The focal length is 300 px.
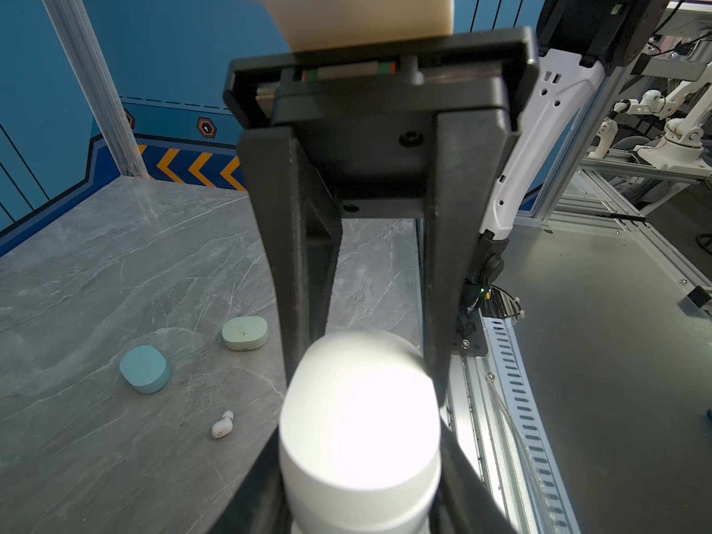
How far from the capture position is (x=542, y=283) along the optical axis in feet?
1.83

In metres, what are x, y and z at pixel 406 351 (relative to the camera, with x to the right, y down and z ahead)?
(0.016, 0.026, 0.097)

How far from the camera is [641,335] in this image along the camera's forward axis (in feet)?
1.60

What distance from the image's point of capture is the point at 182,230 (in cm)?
59.2

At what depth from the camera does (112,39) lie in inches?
23.95

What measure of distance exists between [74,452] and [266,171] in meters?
0.41

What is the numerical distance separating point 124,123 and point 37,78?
15.1cm

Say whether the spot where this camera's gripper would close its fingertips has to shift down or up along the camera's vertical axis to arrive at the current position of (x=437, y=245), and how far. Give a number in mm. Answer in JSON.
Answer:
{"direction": "up", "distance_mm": 55}

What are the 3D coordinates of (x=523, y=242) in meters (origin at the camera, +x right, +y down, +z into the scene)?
(0.367, -0.051, 0.647)

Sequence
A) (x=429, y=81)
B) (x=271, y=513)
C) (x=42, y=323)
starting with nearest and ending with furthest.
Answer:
(x=271, y=513) < (x=429, y=81) < (x=42, y=323)

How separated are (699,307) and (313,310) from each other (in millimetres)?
779

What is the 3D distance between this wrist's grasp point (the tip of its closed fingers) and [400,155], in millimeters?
87

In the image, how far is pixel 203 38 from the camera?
0.59 meters

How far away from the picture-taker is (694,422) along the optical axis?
390mm

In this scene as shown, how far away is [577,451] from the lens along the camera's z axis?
0.35m

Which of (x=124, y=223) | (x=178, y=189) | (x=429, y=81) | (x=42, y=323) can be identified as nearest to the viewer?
(x=429, y=81)

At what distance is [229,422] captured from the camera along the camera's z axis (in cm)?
34.4

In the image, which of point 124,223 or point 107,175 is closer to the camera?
point 124,223

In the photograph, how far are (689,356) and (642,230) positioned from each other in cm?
37.5

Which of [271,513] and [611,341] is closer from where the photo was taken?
[271,513]

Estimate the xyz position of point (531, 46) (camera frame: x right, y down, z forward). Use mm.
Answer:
(50, -58, 83)

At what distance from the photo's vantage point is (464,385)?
403mm

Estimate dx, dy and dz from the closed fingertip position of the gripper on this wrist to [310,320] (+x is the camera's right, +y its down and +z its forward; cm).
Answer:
(-1.9, -3.0, 2.0)

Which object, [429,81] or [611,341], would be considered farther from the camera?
[611,341]

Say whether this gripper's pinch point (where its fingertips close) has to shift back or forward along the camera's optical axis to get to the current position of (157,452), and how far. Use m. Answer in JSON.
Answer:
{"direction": "forward", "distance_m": 0.231}

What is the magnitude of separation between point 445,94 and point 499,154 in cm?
2.2

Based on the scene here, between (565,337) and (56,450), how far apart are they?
2.199 feet
